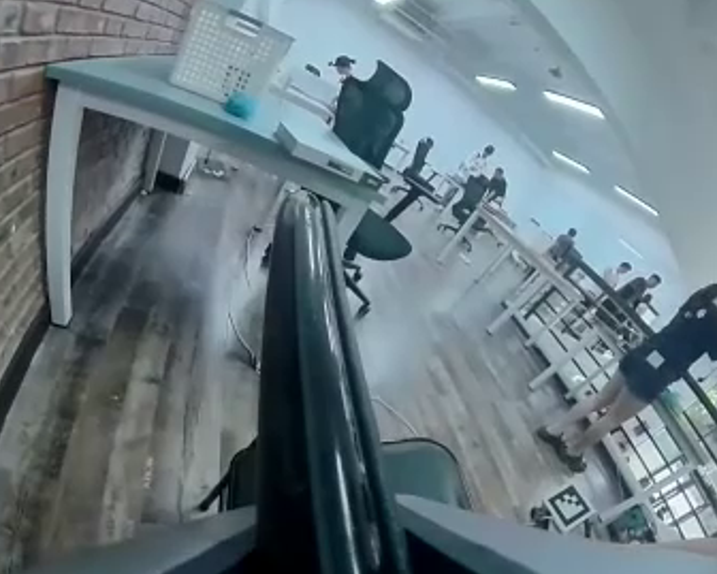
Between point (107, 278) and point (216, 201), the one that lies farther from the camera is point (216, 201).
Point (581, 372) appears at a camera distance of 270 cm.
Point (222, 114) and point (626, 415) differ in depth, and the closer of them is point (222, 114).
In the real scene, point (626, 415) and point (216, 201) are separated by 297 cm, point to point.
